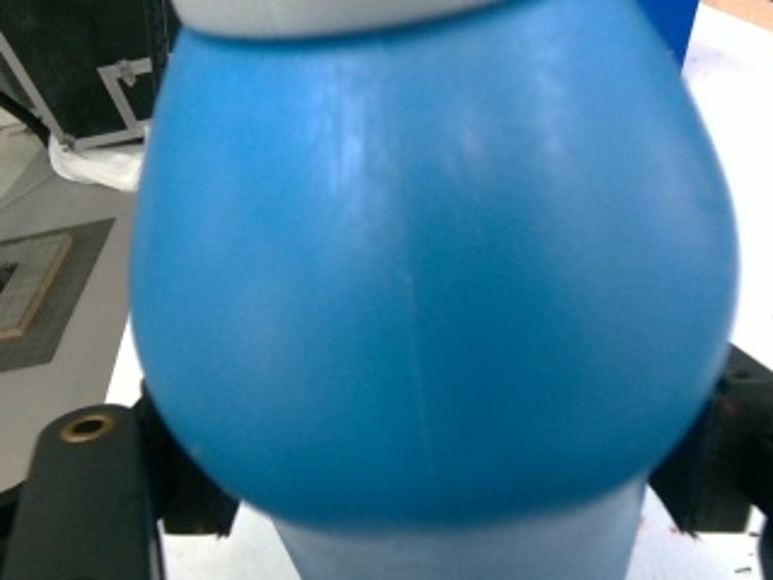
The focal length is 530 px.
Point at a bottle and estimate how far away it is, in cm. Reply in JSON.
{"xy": [433, 281], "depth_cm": 4.9}
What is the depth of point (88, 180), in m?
1.912
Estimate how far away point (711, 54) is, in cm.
41.4
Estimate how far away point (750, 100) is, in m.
0.353
